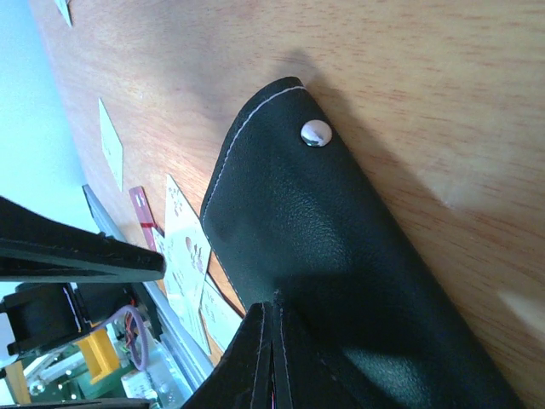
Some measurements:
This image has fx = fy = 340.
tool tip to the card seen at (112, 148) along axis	22.7 cm
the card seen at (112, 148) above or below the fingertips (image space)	above
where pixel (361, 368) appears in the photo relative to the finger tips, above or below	below
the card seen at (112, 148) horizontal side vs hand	left
